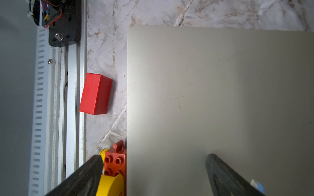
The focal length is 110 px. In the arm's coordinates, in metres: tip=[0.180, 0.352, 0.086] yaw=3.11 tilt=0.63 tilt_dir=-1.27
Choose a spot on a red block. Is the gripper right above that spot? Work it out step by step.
Red block: at (96, 94)
Spot straight below the gripper: (166, 140)
Offset right in the image ≈ -0.102 m
Offset up in the image ≈ 0.063 m
Image right, in the arm's axes = (cos(yaw), sin(yaw)) = (cos(3.11), sin(3.11)) = (-1.000, 0.032)
Image up, in the arm's axes = (-sin(yaw), cos(yaw)) = (-0.032, -1.000)
Move = offset right × image right + offset up × image up = -0.102 × (-1.000, 0.032) + 0.063 × (-0.032, -1.000) = (0.100, -0.066) m
Goal = tip + move = (0.180, 0.352) + (0.100, -0.066) = (0.280, 0.286) m
Length of the move = √(0.100² + (-0.066)²) = 0.120 m
Lined up (within 0.02 m)? 0.120 ≥ 0.02, so no
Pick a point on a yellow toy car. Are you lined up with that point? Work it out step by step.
Yellow toy car: at (113, 169)
Spot straight below the gripper: (166, 140)
Offset right in the image ≈ -0.068 m
Offset up in the image ≈ -0.034 m
Image right, in the arm's axes = (cos(yaw), sin(yaw)) = (cos(3.11), sin(3.11)) = (-1.000, 0.032)
Image up, in the arm's axes = (-sin(yaw), cos(yaw)) = (-0.032, -1.000)
Move = offset right × image right + offset up × image up = -0.068 × (-1.000, 0.032) + (-0.034) × (-0.032, -1.000) = (0.069, 0.032) m
Goal = tip + move = (0.180, 0.352) + (0.069, 0.032) = (0.249, 0.384) m
Length of the move = √(0.069² + 0.032²) = 0.076 m
Lined up (within 0.02 m)? 0.076 ≥ 0.02, so no
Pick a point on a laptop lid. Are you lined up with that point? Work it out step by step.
Laptop lid: at (212, 93)
Spot straight below the gripper: (166, 140)
Offset right in the image ≈ 0.052 m
Offset up in the image ≈ 0.056 m
Image right, in the arm's axes = (cos(yaw), sin(yaw)) = (cos(3.11), sin(3.11)) = (-1.000, 0.032)
Image up, in the arm's axes = (-sin(yaw), cos(yaw)) = (-0.032, -1.000)
Move = offset right × image right + offset up × image up = 0.052 × (-1.000, 0.032) + 0.056 × (-0.032, -1.000) = (-0.054, -0.054) m
Goal = tip + move = (0.180, 0.352) + (-0.054, -0.054) = (0.126, 0.298) m
Length of the move = √((-0.054)² + (-0.054)²) = 0.076 m
Lined up (within 0.02 m)? 0.076 ≥ 0.02, so no
